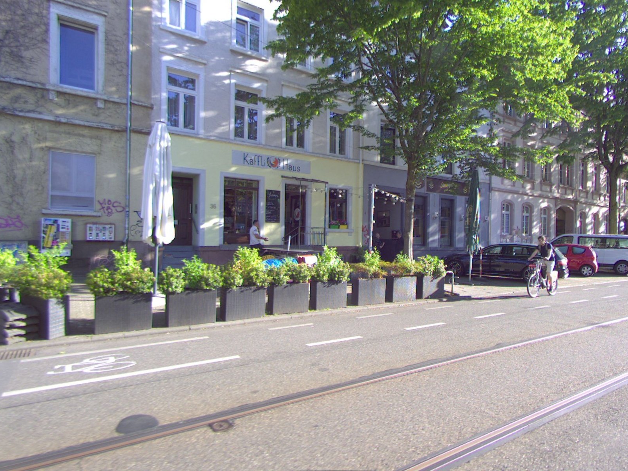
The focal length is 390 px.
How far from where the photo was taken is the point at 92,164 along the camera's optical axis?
12065 millimetres

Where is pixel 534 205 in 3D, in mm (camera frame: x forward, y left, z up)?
(25086, -14844, 1948)

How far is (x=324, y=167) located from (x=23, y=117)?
9.90 metres

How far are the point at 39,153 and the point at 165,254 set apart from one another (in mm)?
4412

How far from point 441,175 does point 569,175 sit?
14216 millimetres

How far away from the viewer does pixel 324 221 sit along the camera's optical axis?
16467 millimetres

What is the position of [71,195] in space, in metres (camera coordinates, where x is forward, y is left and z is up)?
(11.88, 7.12, 1.14)

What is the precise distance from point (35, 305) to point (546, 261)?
12.7 meters

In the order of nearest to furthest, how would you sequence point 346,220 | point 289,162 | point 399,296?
point 399,296
point 289,162
point 346,220

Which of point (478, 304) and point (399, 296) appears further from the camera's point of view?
point (399, 296)

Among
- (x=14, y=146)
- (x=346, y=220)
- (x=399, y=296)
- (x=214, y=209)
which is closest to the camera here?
(x=399, y=296)

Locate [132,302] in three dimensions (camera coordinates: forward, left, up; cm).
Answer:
(656, 297, -105)

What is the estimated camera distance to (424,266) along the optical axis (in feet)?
33.7

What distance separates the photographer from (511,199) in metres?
23.7

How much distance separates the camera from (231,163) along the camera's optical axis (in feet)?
47.0

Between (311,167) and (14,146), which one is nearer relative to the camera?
(14,146)

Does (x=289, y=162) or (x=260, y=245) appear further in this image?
(x=289, y=162)

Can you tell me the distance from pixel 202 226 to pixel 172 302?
721 cm

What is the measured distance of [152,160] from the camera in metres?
8.58

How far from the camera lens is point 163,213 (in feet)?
28.7

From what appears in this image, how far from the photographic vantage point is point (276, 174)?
50.0 ft

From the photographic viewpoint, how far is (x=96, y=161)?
1209cm

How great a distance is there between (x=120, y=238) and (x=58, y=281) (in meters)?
6.43
